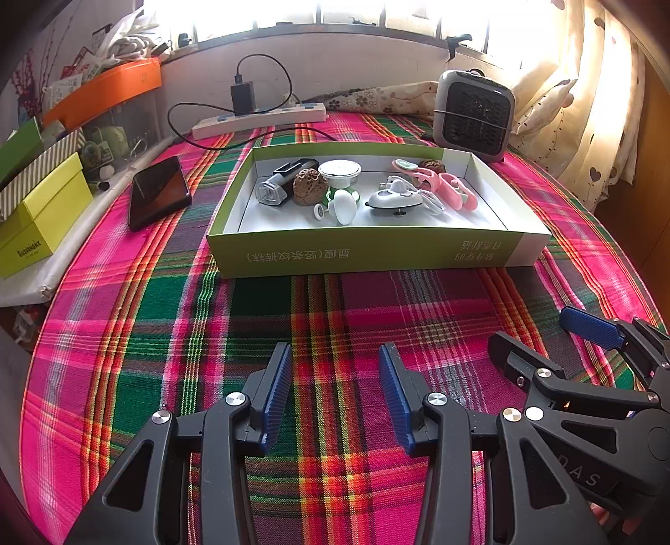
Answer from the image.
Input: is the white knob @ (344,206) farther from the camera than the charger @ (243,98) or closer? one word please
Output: Closer
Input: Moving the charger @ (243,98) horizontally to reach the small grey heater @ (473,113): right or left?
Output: Right
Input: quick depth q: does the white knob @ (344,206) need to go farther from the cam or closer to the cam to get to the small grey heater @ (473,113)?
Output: Farther
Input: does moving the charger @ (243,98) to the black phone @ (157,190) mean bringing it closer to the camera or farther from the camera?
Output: Closer
